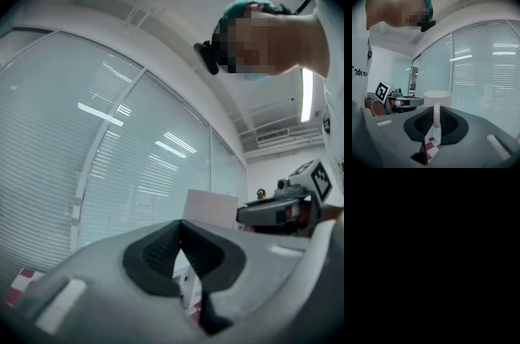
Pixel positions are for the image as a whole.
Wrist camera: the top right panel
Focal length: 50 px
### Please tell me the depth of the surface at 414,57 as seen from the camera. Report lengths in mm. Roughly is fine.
about 2173mm

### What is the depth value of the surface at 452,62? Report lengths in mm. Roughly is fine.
about 785mm

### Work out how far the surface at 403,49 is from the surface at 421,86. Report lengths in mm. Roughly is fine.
about 2529mm

